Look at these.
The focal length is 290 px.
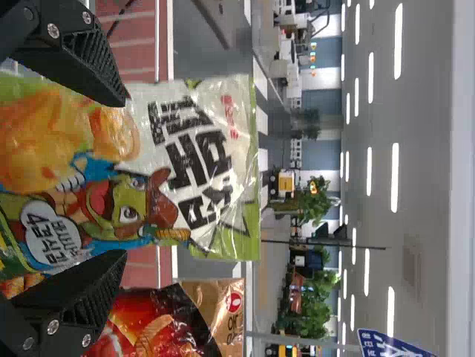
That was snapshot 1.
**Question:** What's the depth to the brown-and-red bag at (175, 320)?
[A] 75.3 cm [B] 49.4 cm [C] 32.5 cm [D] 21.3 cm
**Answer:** D

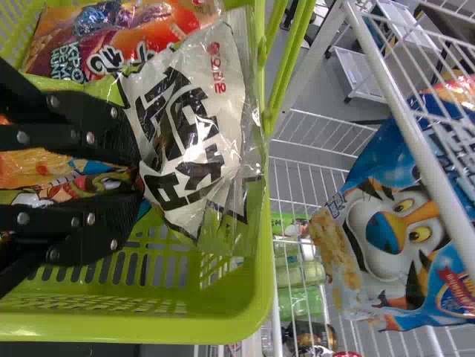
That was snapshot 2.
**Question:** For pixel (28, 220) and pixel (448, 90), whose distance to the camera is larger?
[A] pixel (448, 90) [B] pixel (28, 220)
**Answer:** A

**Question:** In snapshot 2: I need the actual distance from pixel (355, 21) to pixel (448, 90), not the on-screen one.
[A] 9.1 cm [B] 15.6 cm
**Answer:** B

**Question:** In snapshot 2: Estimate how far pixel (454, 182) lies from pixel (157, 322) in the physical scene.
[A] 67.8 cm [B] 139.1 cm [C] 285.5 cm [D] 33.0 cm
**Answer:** D

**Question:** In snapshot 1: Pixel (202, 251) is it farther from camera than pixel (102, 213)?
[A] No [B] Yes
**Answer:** B

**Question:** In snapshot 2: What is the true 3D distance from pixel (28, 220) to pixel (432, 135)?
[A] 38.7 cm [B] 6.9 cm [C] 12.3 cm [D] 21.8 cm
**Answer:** A

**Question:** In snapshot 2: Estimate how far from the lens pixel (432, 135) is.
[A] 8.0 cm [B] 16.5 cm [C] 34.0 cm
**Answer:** C

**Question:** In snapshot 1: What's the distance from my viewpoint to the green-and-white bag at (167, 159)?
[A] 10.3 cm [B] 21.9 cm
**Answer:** B

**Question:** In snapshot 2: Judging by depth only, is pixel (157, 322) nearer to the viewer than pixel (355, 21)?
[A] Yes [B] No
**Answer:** A

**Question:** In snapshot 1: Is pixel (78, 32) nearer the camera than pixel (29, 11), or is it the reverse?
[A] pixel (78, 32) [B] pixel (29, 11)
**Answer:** B

